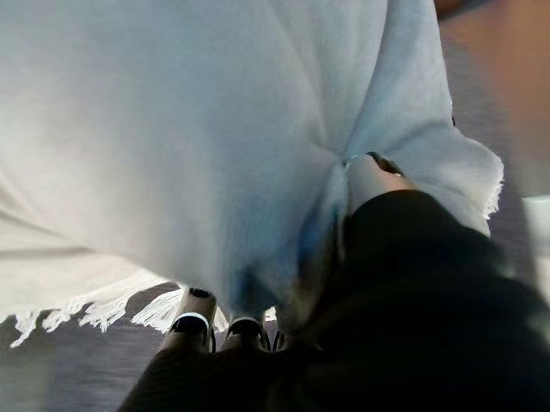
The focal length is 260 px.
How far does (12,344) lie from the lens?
192 millimetres

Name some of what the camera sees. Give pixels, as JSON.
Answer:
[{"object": "cushion", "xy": [172, 129]}]

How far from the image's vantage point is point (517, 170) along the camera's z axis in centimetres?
65.6
